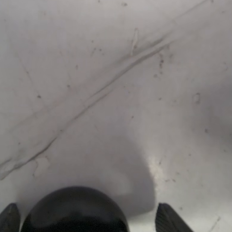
The distance from the camera to pixel x=27, y=50 is 0.077 m.
The distance from the camera to pixel x=64, y=61 is 0.081 m.
The distance from the camera to pixel x=148, y=0 is 0.080 m.
The distance from the camera to pixel x=20, y=83 is 0.080 m.
